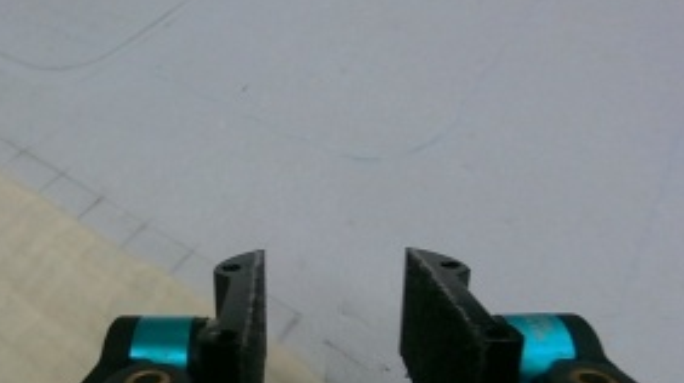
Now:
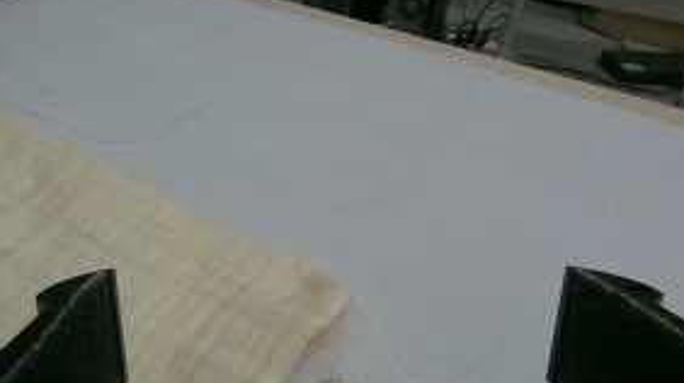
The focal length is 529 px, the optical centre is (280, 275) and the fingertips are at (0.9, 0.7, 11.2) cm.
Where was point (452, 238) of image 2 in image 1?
[516, 205]
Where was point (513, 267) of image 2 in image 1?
[603, 251]
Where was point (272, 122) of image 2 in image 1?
[269, 29]
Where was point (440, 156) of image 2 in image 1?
[499, 73]
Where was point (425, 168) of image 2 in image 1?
[479, 92]
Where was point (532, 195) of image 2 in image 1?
[628, 132]
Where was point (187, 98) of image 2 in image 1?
out of view
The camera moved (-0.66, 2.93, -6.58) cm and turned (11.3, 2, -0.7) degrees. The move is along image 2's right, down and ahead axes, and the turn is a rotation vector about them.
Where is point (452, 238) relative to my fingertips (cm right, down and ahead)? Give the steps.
Match in image 1: (516, 205)
Lens distortion: small
With the camera's turn undone = (516, 205) rotated by (-11.3, -2, 0.7) degrees = (493, 313)
Shift in y = 313 - 238 = 75 px
Pixels from centre = 313 - 275 = 38 px
Depth = (focal length * move down - pixels from centre * move ahead) / shift = (529 * 2.93 - 38 * (-6.58)) / 75 = (1549.97 - (-250.04)) / 75 = 1800.01 / 75 = 24.0 cm
Right of the camera = (x - centre x) * depth / focal length = (452 - 280) * 24.0 / 529 = 7.8 cm
Down from the camera = (y - centre y) * depth / focal length = (238 - 275) * 24.0 / 529 = -1.7 cm
Offset = (right, down, depth) - fingertips = (7.8, -1.7, 24.0) - (0.9, 0.7, 11.2) = (6.9, -2.4, 12.8) cm
Between the fingers? no
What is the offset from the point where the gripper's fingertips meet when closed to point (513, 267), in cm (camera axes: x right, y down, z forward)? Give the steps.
Match in image 1: (603, 251)
Lens distortion: small
With the camera's turn undone = (603, 251) rotated by (-11.3, -2, 0.7) degrees = (581, 359)
Shift in y = 359 - 267 = 92 px
Pixels from centre = 359 - 275 = 84 px
Depth = (focal length * move down - pixels from centre * move ahead) / shift = (529 * 2.93 - 84 * (-6.58)) / 92 = (1549.97 - (-552.72)) / 92 = 2102.69 / 92 = 22.9 cm
Right of the camera = (x - centre x) * depth / focal length = (513 - 280) * 22.9 / 529 = 10.1 cm
Down from the camera = (y - centre y) * depth / focal length = (267 - 275) * 22.9 / 529 = -0.3 cm
Offset = (right, down, depth) - fingertips = (10.1, -0.3, 22.9) - (0.9, 0.7, 11.2) = (9.2, -1.0, 11.7) cm
Between the fingers? no
